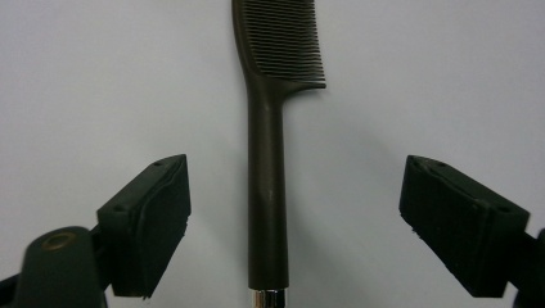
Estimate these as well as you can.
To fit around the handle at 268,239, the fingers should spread 17 millimetres.
